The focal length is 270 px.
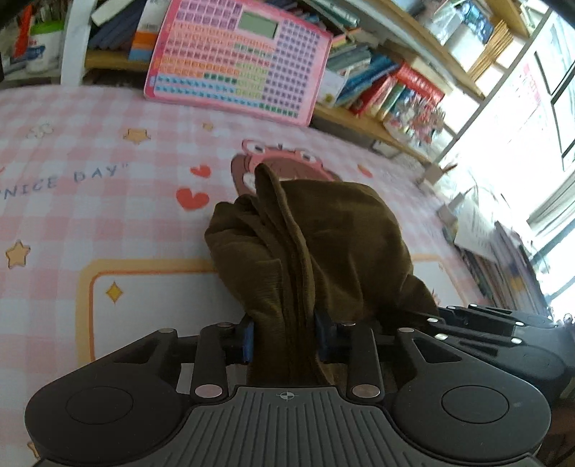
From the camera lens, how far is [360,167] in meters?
0.487

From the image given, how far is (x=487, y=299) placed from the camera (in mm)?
438

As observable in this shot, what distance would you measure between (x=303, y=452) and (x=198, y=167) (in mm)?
286

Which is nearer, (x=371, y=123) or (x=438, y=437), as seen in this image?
(x=438, y=437)

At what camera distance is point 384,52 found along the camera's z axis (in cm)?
54.2

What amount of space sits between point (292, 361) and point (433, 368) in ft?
0.243

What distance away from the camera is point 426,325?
0.483 ft

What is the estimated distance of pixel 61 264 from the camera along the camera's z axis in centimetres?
14.4

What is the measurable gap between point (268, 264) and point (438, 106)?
76.1cm

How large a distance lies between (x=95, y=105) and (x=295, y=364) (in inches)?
15.62

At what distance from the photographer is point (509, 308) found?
39.0 centimetres

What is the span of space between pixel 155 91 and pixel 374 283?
1.271ft

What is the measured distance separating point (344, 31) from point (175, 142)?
375 mm

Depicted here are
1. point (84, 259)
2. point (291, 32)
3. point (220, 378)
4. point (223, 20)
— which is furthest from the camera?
point (291, 32)

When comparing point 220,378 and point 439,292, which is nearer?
point 220,378

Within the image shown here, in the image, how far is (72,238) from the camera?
16.1 centimetres

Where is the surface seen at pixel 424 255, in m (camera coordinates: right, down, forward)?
(0.218, 0.014, 0.394)

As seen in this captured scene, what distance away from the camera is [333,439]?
0.044 meters

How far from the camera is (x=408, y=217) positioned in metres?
0.451

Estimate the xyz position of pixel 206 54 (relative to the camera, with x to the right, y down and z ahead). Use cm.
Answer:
(-12.7, -29.8, 32.1)

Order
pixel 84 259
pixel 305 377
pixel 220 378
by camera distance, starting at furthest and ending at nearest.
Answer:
1. pixel 84 259
2. pixel 305 377
3. pixel 220 378

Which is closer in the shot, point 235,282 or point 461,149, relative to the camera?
point 235,282

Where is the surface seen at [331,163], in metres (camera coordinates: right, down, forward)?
(0.073, -0.141, 0.436)
